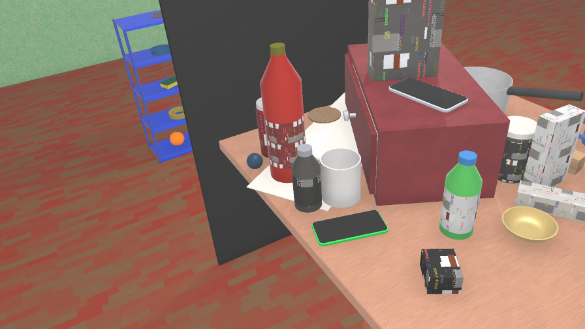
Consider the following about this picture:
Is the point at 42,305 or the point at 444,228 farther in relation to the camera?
the point at 42,305

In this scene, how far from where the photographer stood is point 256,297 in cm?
170.5

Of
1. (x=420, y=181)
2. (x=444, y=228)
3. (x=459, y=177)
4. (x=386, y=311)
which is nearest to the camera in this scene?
(x=386, y=311)

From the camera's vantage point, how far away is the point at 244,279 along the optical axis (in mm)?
1787

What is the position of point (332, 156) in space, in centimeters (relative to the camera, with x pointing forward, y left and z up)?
(100.1, -8.7, 1.8)

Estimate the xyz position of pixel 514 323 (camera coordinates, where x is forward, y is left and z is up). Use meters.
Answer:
(0.717, -0.345, -0.246)

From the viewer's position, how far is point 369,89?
40.83 inches

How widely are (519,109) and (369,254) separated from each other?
71.5 cm

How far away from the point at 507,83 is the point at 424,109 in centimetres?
45.9

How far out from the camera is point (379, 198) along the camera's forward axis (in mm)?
965

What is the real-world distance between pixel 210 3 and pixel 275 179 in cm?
61.2

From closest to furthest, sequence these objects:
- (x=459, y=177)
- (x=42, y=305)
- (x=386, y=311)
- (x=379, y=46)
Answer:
(x=386, y=311) → (x=459, y=177) → (x=379, y=46) → (x=42, y=305)

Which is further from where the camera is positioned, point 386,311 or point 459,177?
point 459,177

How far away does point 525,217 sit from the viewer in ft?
2.96

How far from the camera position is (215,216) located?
173.0cm

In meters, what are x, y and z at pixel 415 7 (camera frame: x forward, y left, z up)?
(0.979, -0.260, 0.332)

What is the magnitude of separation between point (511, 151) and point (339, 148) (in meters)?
0.35

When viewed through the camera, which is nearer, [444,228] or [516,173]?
[444,228]

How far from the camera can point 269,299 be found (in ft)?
5.56

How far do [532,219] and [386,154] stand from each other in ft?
1.01

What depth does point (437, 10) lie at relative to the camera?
98.6 centimetres

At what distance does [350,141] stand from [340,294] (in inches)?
28.62

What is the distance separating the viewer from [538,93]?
1.13 m
